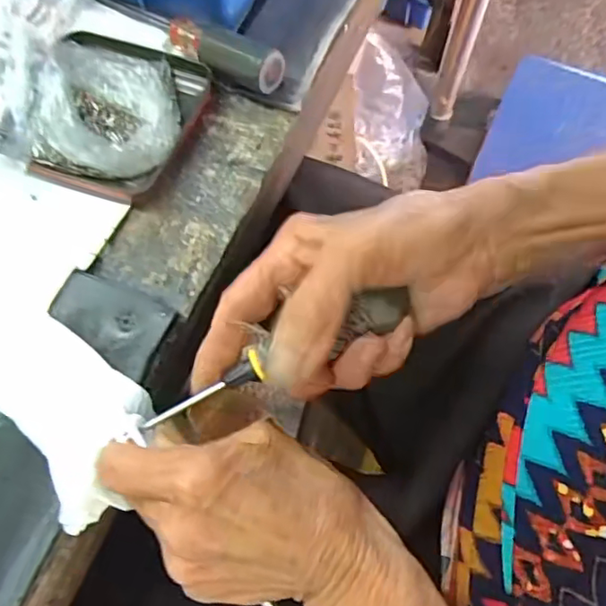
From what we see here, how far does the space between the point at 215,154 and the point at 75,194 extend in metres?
0.079

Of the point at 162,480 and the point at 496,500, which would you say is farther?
the point at 496,500

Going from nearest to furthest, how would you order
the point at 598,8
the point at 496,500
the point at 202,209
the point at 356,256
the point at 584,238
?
the point at 356,256 < the point at 584,238 < the point at 496,500 < the point at 202,209 < the point at 598,8

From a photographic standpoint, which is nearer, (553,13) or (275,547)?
(275,547)

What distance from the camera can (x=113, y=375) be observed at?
257mm

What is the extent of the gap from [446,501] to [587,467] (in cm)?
10.9

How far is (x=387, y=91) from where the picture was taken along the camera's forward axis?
104.5 centimetres

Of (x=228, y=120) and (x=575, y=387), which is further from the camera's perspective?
(x=228, y=120)

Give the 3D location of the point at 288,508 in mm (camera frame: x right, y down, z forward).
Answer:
(-6, 77, 219)

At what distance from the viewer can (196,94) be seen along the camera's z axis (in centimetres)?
34.5

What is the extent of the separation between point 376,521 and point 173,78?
269 millimetres

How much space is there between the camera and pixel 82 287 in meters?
0.281

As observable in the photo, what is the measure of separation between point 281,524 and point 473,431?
0.188 metres

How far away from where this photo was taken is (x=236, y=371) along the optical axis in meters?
0.243

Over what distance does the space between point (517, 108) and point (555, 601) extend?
955mm

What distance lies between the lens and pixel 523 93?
1.022 metres

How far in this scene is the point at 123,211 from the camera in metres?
0.308

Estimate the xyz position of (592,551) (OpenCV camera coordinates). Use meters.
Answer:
(0.108, 0.093, 0.218)

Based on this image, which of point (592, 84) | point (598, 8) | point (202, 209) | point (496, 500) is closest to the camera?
point (496, 500)

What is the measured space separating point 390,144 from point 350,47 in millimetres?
745

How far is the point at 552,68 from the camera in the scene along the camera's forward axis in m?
1.076

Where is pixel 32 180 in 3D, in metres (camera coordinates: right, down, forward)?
(-0.146, -0.066, 0.315)

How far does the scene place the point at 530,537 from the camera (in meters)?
0.255
